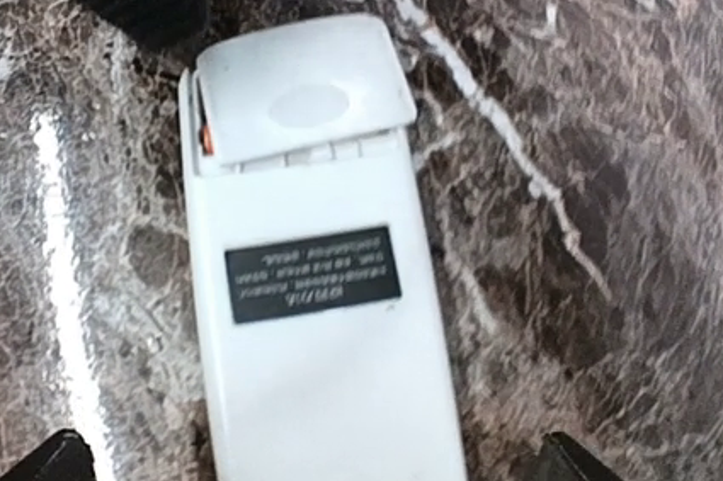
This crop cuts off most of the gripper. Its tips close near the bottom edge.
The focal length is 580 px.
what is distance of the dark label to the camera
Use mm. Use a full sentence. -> From where the picture was taken, the dark label is about 125mm away.
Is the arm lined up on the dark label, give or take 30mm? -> yes
